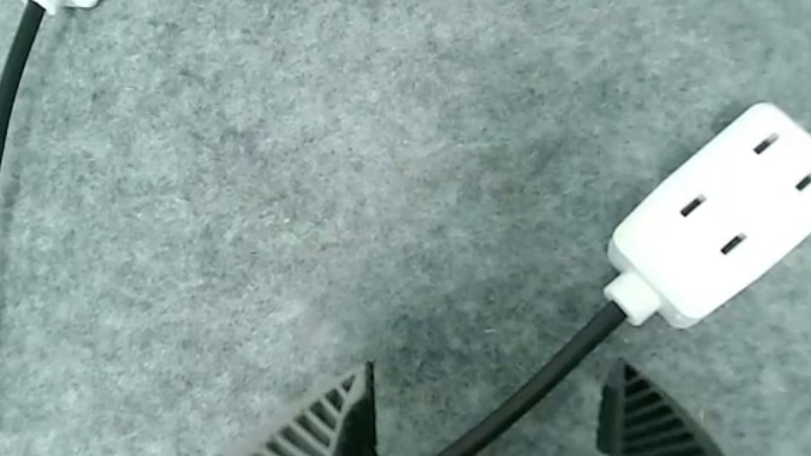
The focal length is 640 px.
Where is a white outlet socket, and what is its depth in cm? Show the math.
Location: (733, 213)
Opposite edges: (685, 161), (774, 264)
Span in the image = √((774 − 685)² + (264 − 161)²) = 136 px
Actual span ≈ 3.0 cm
Depth = focal length × actual span / span in the image = 640 × 3.0 / 136 = 14.1 cm
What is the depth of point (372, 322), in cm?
17.2
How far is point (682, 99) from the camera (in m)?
0.176
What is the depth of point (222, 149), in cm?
19.3
